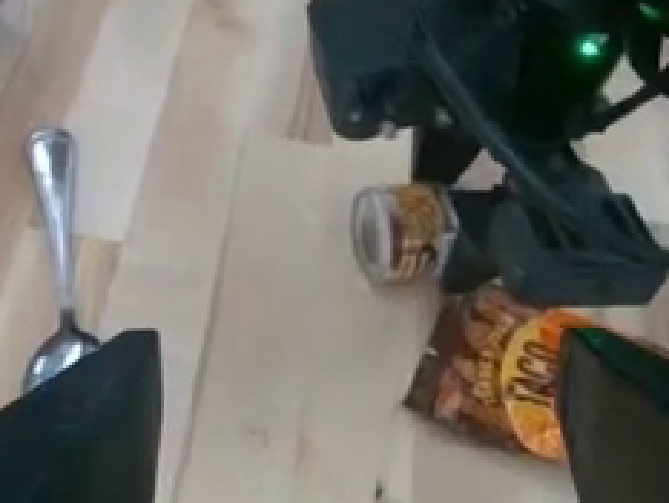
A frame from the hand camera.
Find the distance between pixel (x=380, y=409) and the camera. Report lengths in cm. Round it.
That's 39 cm.
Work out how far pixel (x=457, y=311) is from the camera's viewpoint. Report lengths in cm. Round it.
I'd estimate 42 cm.
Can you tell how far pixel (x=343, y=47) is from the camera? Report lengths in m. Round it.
Depth: 0.31 m.
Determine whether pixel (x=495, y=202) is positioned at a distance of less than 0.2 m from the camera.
No
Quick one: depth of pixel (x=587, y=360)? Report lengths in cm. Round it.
About 10 cm.
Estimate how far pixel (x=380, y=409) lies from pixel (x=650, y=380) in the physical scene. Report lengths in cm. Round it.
Estimated: 30 cm.
